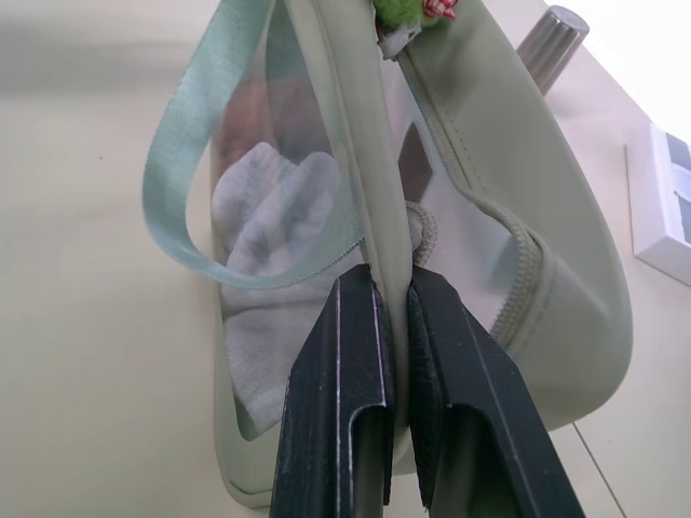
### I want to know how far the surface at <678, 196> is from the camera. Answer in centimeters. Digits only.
39.8

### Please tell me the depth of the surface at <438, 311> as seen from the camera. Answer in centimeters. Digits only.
7.1

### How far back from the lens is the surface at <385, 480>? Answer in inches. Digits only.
2.5

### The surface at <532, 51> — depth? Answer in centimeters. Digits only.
41.9

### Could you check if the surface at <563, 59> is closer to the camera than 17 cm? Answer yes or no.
no

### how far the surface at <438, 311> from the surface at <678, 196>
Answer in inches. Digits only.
17.8

